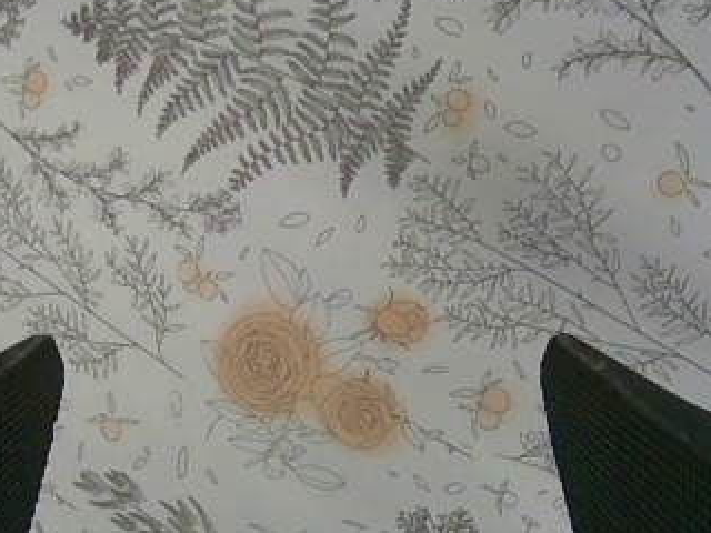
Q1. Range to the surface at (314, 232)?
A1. 33.4cm

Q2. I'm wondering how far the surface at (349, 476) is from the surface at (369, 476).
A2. 0.8cm

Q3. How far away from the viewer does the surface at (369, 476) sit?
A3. 33.7cm

